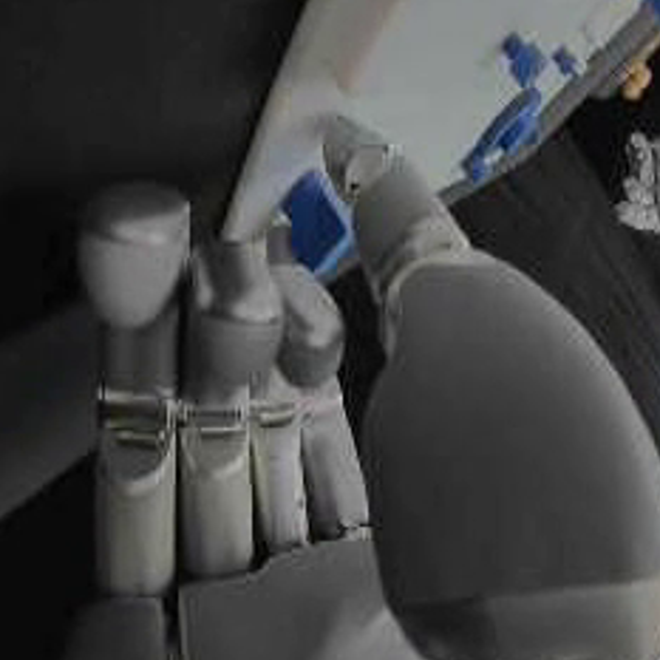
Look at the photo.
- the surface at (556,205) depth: 1.55 meters
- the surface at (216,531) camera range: 0.09 meters
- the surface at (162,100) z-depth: 0.08 meters
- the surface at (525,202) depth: 1.38 meters
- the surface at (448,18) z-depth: 0.08 meters
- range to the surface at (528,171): 1.52 meters
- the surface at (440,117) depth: 0.18 meters
